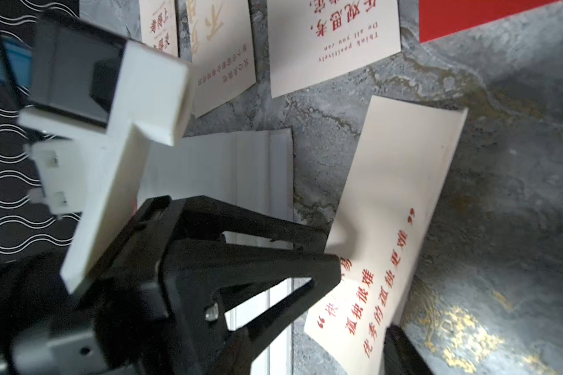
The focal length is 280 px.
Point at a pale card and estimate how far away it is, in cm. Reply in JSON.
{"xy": [408, 140], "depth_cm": 14.1}
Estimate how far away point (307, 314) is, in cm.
18.7
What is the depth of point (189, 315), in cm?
10.8
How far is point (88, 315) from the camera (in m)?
0.089
